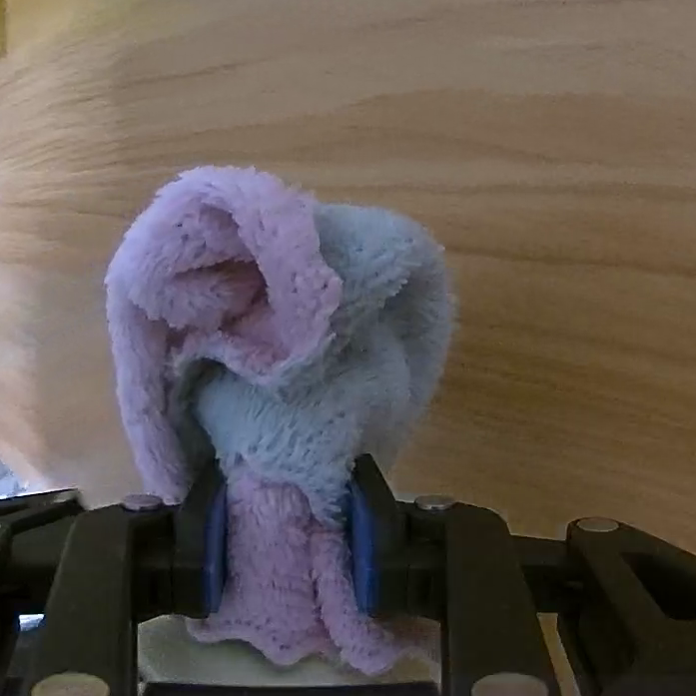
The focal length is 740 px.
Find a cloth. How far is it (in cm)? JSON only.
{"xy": [277, 327], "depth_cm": 10.7}
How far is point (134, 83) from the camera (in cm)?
29.5
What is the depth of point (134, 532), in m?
0.093
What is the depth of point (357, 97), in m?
0.190
